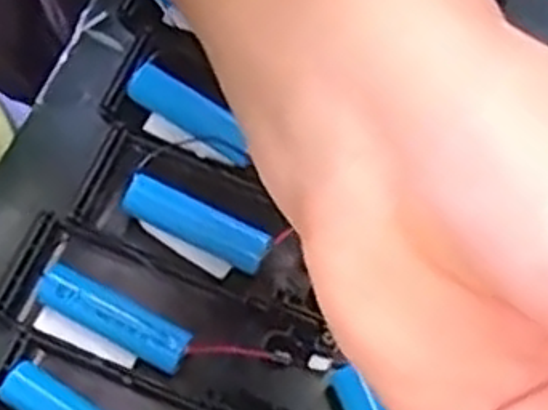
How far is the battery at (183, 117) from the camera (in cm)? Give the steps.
Edges: (127, 82), (249, 159)
Actual size ≈ 5.0 cm
Size in pixels = √((249 − 127)² + (159 − 82)²) = 144 px
Focal length ≈ 980 px
Depth = focal length × actual size ÷ size in pixels = 980 × 5.0 ÷ 144 = 34.0 cm
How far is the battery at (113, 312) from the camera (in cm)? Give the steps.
Edges: (40, 278), (186, 357)
Actual size ≈ 5.2 cm
Size in pixels = √((186 − 40)² + (357 − 278)²) = 166 px
Depth = focal length × actual size ÷ size in pixels = 980 × 5.2 ÷ 166 = 30.7 cm
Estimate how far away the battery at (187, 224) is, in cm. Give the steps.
Edges: (124, 191), (264, 260)
Actual size ≈ 5.1 cm
Size in pixels = √((264 − 124)² + (260 − 191)²) = 156 px
Depth = focal length × actual size ÷ size in pixels = 980 × 5.1 ÷ 156 = 32.0 cm
